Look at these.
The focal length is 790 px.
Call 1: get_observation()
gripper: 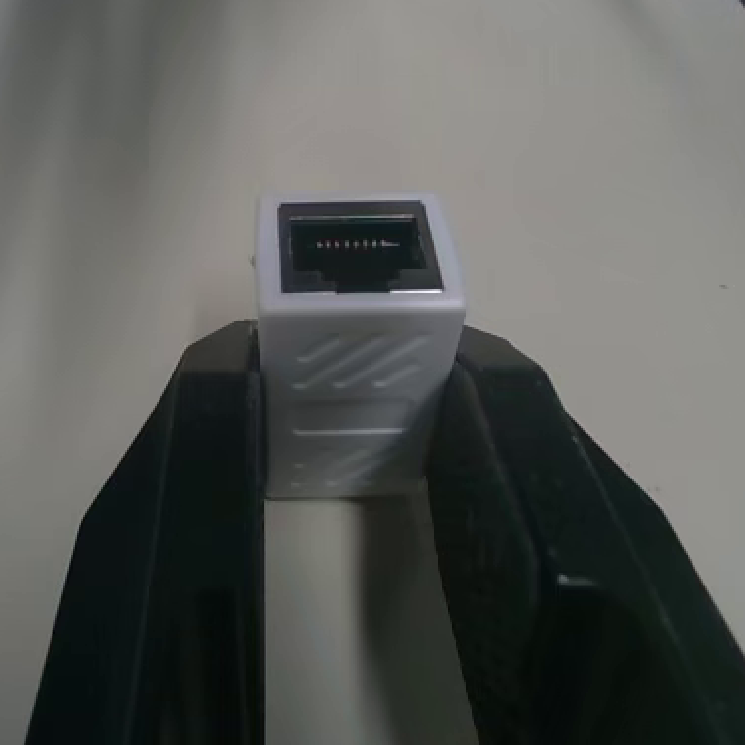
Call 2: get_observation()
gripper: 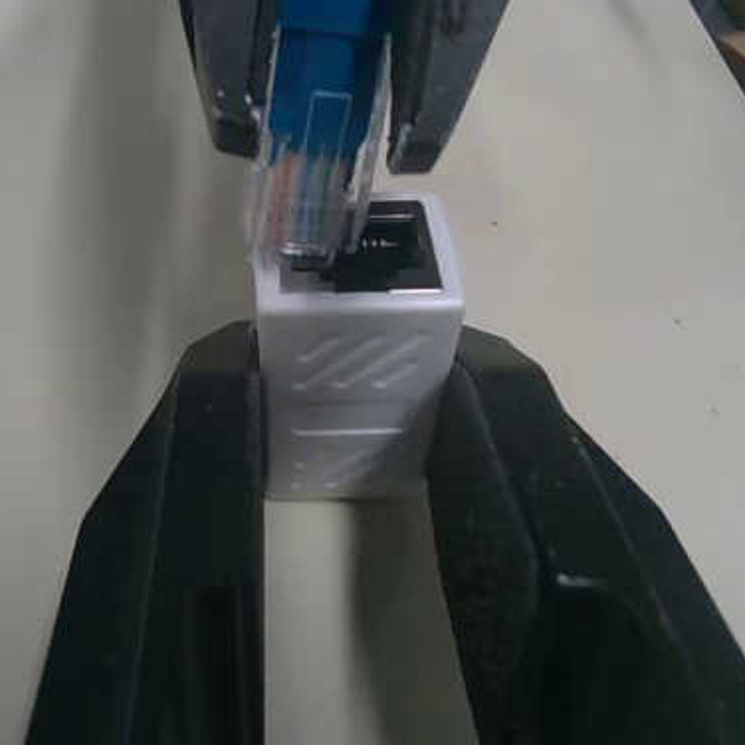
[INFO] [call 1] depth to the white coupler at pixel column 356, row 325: 77 mm
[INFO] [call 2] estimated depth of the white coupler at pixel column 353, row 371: 80 mm
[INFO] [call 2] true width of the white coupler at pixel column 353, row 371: 20 mm
